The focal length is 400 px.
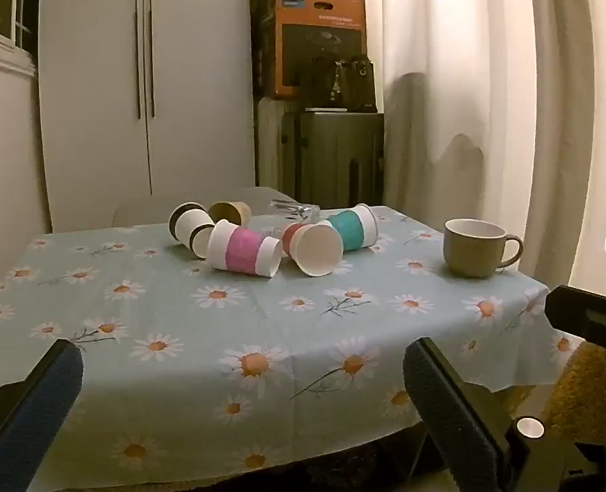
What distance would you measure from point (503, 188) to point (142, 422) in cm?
111.1

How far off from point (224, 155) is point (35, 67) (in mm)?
1021

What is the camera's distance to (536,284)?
0.532m

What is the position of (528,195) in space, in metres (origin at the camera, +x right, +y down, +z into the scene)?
(0.631, -0.130, 0.983)

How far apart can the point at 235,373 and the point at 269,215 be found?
513 millimetres

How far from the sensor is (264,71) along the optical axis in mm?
1698

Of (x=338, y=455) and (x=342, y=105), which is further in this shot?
(x=342, y=105)

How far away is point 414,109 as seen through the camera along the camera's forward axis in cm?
135.0

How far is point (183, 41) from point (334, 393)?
170.4 centimetres

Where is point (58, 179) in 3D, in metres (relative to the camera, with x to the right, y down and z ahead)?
(-1.114, -0.303, 1.582)

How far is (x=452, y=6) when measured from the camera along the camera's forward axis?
1.092 m

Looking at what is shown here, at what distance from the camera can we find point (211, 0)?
5.171 feet

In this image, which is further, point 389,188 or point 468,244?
point 389,188

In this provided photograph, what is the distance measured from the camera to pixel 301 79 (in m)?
1.544

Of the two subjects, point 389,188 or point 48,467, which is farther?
point 389,188

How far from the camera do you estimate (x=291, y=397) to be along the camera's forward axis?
390mm

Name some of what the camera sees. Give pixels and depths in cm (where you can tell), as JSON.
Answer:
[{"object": "red white cup", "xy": [314, 249], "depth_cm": 56.2}, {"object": "white wardrobe", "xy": [146, 43], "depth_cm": 153.8}, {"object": "black-banded cup", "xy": [191, 226], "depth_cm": 61.9}, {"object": "light-blue daisy cloth", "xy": [243, 356], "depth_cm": 37.9}, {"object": "pink-banded cup", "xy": [243, 251], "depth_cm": 54.0}, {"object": "brown cup", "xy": [228, 211]}]

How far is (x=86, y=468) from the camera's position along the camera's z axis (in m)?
0.330
